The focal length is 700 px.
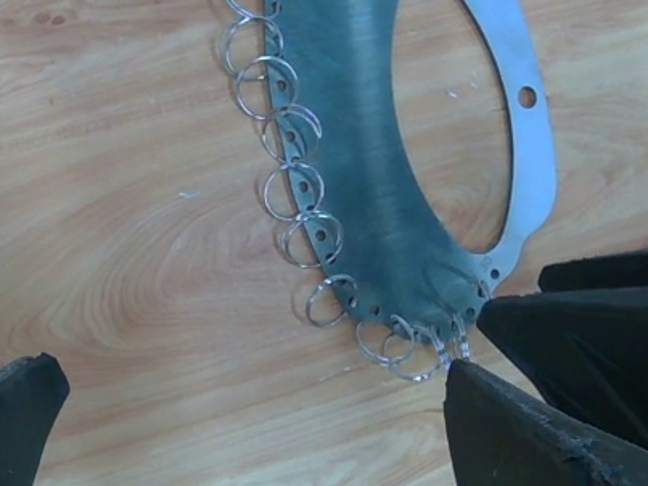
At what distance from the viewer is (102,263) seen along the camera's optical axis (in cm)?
23.7

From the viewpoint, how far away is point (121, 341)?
0.238 metres

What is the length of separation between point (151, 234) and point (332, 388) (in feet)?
0.296

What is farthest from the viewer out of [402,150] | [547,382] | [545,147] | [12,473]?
[545,147]

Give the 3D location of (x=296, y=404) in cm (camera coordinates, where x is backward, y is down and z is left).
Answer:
(-26.1, 6.1, 1.1)

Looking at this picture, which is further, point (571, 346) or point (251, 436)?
point (251, 436)

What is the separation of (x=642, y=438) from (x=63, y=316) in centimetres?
18.3

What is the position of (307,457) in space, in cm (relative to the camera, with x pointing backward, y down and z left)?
(-26.1, 8.2, 0.6)

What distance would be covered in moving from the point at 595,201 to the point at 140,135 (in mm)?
197

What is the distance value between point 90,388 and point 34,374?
10.7cm

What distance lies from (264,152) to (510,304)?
0.337 feet

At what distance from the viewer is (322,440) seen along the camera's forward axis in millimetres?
264

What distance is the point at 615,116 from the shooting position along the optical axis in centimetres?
32.2

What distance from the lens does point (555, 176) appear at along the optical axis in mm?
309

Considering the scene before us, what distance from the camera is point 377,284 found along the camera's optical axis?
0.899 feet

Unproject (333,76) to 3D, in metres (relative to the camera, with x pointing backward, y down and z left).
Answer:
(-0.271, -0.063, -0.003)

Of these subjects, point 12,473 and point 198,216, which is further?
point 198,216

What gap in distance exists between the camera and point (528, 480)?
106 millimetres

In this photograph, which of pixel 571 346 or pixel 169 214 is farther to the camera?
pixel 169 214

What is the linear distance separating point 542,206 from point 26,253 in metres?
0.208

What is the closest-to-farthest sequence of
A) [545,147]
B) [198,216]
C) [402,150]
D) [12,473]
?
[12,473] → [198,216] → [402,150] → [545,147]

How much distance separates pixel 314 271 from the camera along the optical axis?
0.266 metres

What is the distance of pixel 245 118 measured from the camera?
0.849 ft
